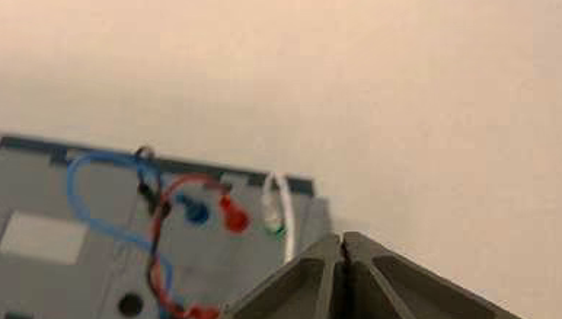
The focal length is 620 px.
How long would a straight line from the point at (101, 102) to the point at (208, 184) be? [inches]
about 7.3 inches
How long would a straight line from the point at (121, 12) to the point at (146, 10) be? [inches]
about 0.9 inches
How long would a straight line from the point at (319, 207) to the point at (526, 115) be? [inches]
about 7.8 inches
Identify whichever of the point at (121, 12) and the point at (319, 207) lies farther from the camera.
the point at (121, 12)
distance from camera to the point at (526, 115)? [inches]
about 17.7 inches
Of the point at (101, 102) and the point at (35, 248), is the latter farther from the camera? Answer yes or no.
no
